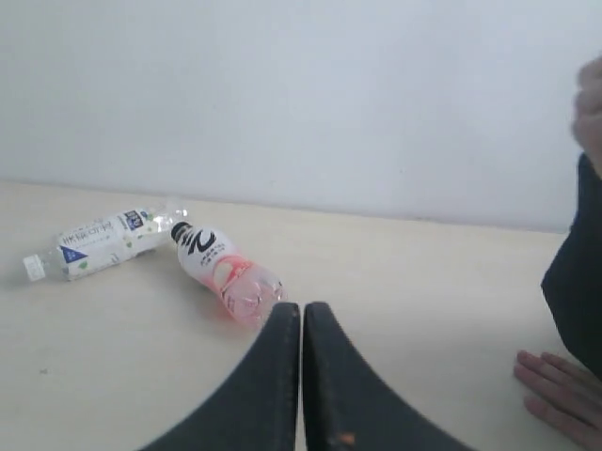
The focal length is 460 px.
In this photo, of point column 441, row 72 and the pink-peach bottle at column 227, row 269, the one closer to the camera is the pink-peach bottle at column 227, row 269.
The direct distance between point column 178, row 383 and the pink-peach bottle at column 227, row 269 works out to 13.2 centimeters.
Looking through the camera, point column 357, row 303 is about 59.0 centimeters away.
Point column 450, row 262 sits 67.7 centimeters from the camera.
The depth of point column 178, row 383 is 47.5 centimeters.
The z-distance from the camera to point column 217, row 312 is 56.6 centimeters.
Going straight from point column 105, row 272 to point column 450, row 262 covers 48.1 centimeters.
